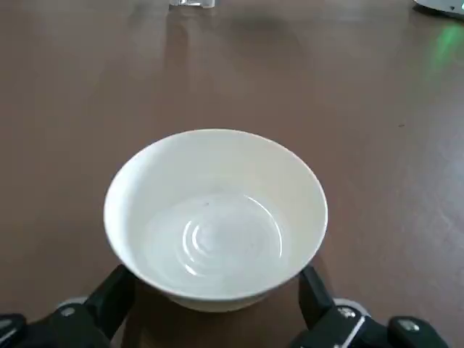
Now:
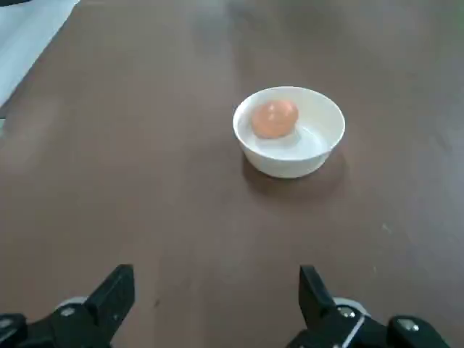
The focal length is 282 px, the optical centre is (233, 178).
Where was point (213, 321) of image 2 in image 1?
out of view
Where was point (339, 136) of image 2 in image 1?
[318, 243]
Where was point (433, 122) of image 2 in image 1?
[453, 203]
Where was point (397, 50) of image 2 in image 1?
[381, 96]
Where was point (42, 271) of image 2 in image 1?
out of view
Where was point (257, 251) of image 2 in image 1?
out of view
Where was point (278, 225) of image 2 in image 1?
out of view
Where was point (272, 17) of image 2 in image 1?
[223, 45]
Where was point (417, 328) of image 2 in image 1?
on the gripper
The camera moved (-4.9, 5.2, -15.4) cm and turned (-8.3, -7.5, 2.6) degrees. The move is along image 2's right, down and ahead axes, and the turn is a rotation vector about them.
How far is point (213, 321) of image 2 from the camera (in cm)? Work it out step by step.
In image 1: out of view, so can't triangulate
Depth ≈ 23.7 cm
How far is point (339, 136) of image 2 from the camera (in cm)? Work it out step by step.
In image 1: (318, 243)
Lens distortion: small
Corrected for the turn = (318, 243) rotated by (8.3, 7.5, -2.6) degrees = (360, 198)
Shift in y = 198 - 136 = 62 px
Pixels from centre = 198 - 178 = 20 px
Depth = (focal length · move down - pixels from centre · move ahead) / shift = (282 · 5.2 - 20 · (-15.4)) / 62 = (1466.4 - (-308)) / 62 = 1774.4 / 62 = 28.6 cm
